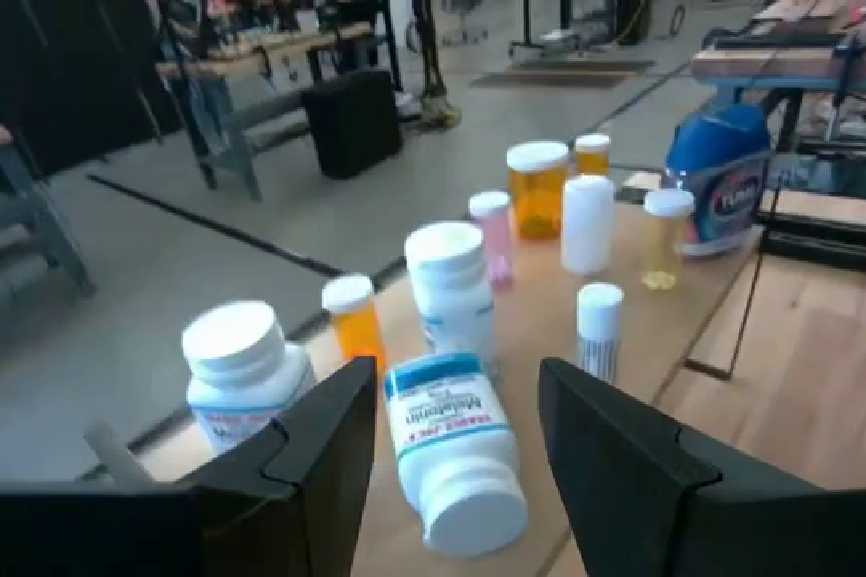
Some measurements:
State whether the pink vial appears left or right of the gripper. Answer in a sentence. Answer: With respect to the fingers, the pink vial is located on the right.
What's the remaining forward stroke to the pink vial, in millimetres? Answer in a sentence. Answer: The along-axis distance from the fingertips to the pink vial works out to 238 millimeters.
